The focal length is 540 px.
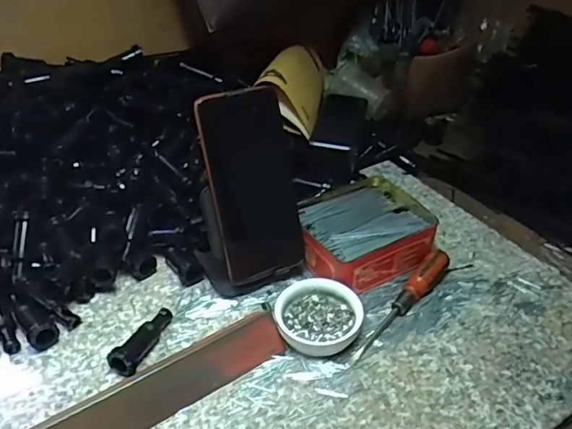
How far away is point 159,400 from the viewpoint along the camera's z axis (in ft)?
1.325

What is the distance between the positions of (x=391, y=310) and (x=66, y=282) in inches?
11.62

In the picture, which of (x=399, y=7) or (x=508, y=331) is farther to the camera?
(x=399, y=7)

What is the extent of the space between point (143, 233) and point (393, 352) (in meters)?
0.265

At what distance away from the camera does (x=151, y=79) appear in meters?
0.669

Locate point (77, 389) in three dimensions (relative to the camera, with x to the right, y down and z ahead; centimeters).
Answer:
(-16.4, 13.8, 42.1)

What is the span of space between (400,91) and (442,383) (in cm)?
48.1

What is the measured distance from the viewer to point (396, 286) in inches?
20.13

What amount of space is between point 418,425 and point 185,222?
296mm

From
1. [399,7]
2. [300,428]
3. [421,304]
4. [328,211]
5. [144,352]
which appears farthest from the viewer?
[399,7]

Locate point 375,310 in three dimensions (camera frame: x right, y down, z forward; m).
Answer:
(0.082, 0.088, 0.491)

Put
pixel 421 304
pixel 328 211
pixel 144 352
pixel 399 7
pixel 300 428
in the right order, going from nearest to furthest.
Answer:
pixel 300 428 < pixel 144 352 < pixel 421 304 < pixel 328 211 < pixel 399 7

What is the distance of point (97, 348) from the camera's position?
0.455 metres

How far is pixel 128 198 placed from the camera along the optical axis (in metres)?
0.545

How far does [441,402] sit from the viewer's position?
415 millimetres

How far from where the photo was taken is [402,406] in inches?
16.21

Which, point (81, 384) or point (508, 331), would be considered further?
point (508, 331)

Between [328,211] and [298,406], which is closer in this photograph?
[298,406]

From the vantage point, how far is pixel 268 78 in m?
0.645

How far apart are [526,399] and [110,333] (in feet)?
1.138

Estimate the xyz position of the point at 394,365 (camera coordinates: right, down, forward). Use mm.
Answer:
(90, 125, 443)

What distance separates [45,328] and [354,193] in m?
0.326

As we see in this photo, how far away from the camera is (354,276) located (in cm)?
49.9
